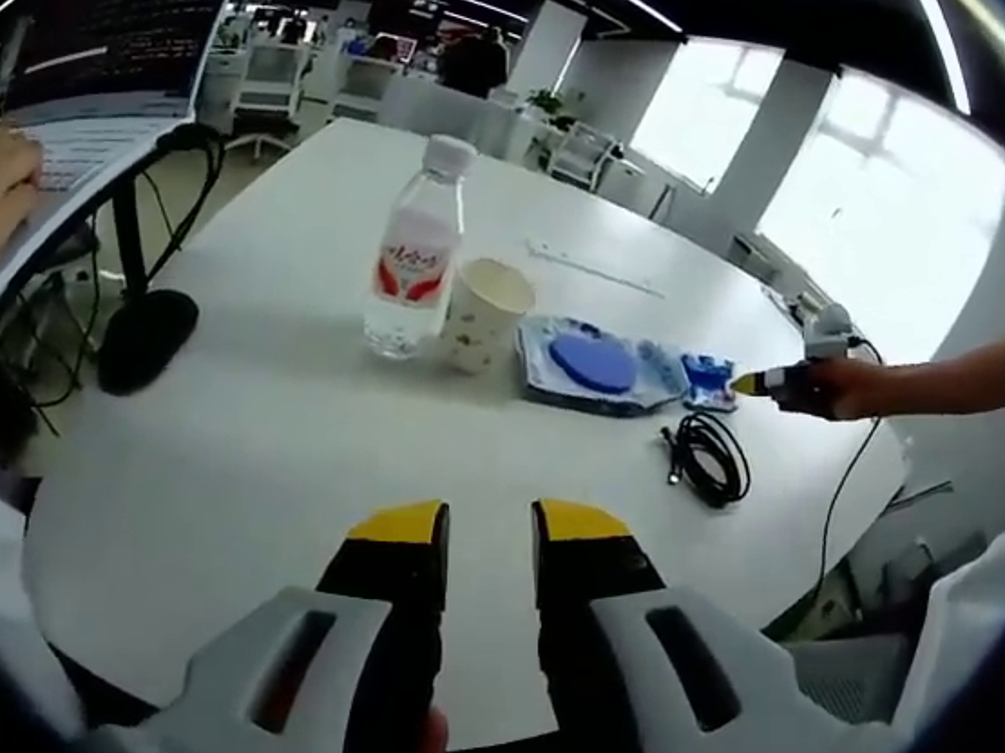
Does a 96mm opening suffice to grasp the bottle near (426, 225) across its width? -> yes
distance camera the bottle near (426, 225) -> It's 9.2in away.
